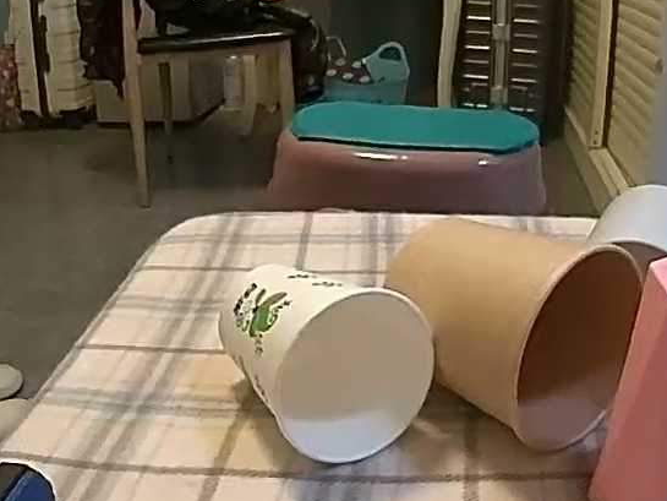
(1) To slide the brown paper cup at (529, 317) away from the white cup at (339, 357), which way do I push it, left or right, from the camera's view?
Solution: Right
(2) Suppose you stand behind the camera facing the same way. Which shoulder, right or left, is the brown paper cup at (529, 317) closer to?
Solution: Right
(3) If the robot must leave behind whichever item appears nearer the bottom of the photo, which of the stool at (345, 152) or the white cup at (339, 357) does it take?
Solution: The stool
